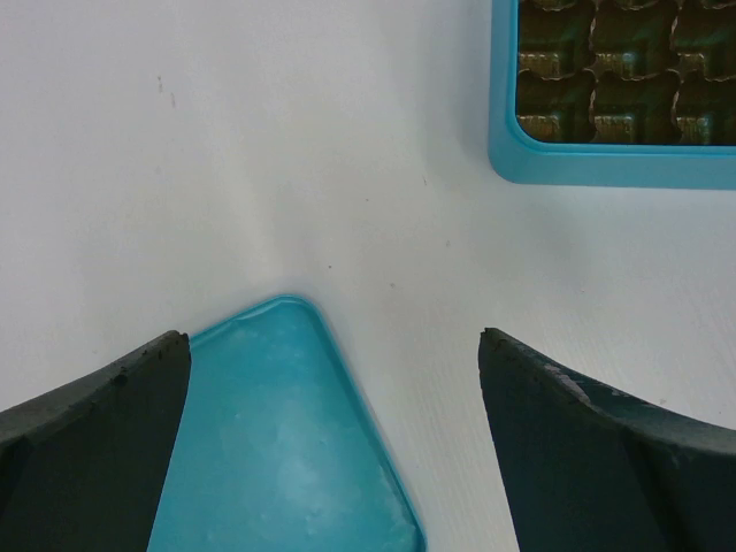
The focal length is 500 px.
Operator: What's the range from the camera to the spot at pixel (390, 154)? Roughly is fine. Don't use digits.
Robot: Thirty-three centimetres
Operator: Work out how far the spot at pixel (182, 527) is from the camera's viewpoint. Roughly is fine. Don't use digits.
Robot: Thirty centimetres
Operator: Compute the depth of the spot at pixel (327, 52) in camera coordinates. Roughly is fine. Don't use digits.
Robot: Thirty-four centimetres
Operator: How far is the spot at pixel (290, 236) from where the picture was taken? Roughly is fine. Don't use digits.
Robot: Thirty-two centimetres
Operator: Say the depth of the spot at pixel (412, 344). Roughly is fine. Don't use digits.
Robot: Thirty-one centimetres
